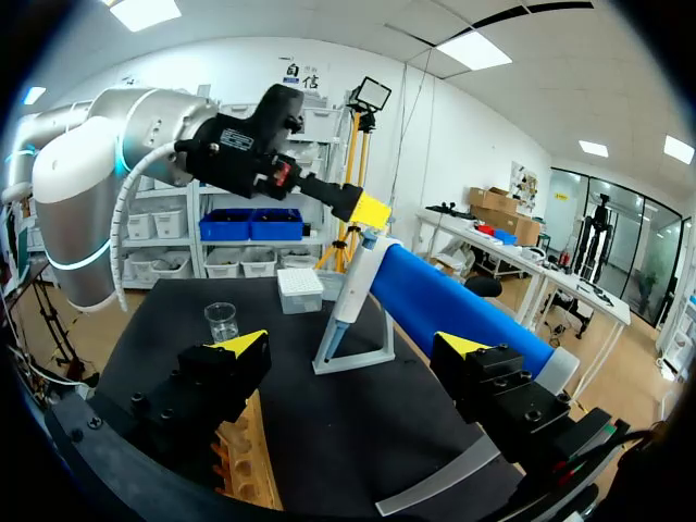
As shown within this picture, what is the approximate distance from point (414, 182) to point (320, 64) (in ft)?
5.846

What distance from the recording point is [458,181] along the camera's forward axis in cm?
287.1

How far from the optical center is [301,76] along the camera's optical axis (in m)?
1.768

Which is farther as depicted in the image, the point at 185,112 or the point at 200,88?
the point at 200,88

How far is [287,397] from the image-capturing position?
321 mm

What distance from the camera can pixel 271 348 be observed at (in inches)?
16.80

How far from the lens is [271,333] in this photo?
470 millimetres

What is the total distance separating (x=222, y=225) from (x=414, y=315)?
1.715 metres

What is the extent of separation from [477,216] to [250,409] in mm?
3429

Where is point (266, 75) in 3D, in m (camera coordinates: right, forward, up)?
(-0.855, 1.649, 1.782)

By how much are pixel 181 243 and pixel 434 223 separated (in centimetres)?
237.6

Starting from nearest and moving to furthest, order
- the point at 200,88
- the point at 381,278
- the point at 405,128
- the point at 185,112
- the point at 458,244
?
the point at 185,112, the point at 381,278, the point at 200,88, the point at 405,128, the point at 458,244

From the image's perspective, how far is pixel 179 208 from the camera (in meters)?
1.561

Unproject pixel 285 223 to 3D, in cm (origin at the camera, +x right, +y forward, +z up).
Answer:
(-51.8, 170.4, 23.9)

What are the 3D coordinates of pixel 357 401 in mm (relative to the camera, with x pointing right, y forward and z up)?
(7, 331, -250)

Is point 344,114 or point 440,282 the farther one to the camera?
point 344,114

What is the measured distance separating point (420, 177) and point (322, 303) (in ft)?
8.165

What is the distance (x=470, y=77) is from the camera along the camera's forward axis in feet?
6.330

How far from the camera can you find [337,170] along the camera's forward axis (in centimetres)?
175.6

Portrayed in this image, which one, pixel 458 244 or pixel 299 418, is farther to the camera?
pixel 458 244

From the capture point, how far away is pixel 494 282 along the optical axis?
132.8 cm

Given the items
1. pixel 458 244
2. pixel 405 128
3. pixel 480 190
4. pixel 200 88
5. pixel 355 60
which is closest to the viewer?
pixel 200 88

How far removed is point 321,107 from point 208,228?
1572 millimetres
